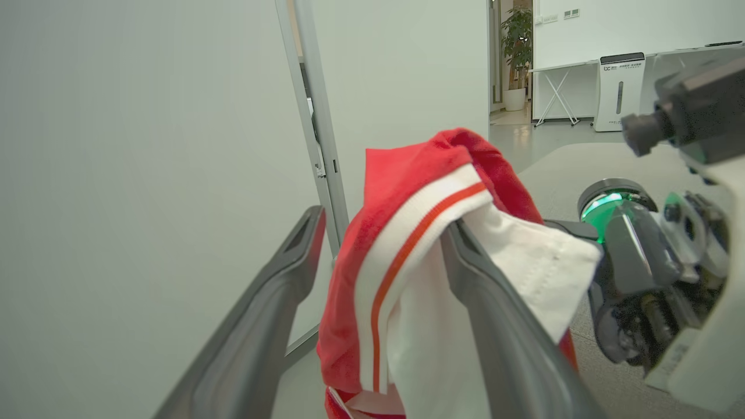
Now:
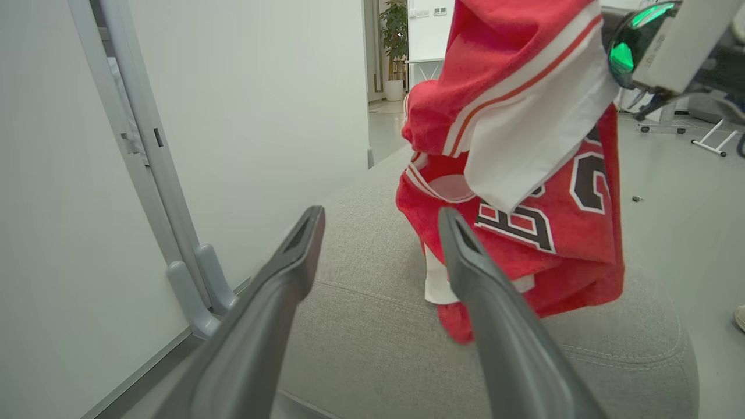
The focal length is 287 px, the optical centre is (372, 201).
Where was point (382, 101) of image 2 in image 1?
[500, 112]
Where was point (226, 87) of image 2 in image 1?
[378, 124]
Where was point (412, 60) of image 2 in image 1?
[536, 69]
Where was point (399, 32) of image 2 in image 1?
[523, 39]
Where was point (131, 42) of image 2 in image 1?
[323, 100]
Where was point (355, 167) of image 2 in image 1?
hidden
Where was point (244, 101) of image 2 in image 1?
[389, 134]
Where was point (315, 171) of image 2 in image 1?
hidden
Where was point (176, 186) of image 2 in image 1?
[342, 200]
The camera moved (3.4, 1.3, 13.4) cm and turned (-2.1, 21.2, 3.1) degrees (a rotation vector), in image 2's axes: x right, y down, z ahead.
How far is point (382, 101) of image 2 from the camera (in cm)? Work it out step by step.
Match in image 1: (500, 112)
Lens distortion: small
With the camera's turn undone = (500, 112) rotated by (2.1, -21.2, -3.1) degrees = (382, 105)
Shift in y = 105 - 101 = 4 px, too small to triangulate
Estimated depth: about 513.7 cm
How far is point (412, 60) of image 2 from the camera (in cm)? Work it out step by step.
Match in image 1: (536, 69)
Lens distortion: small
With the camera's turn undone = (536, 69) rotated by (2.1, -21.2, -3.1) degrees = (410, 68)
Shift in y = 68 - 60 = 8 px, too small to triangulate
Estimated depth: about 365.6 cm
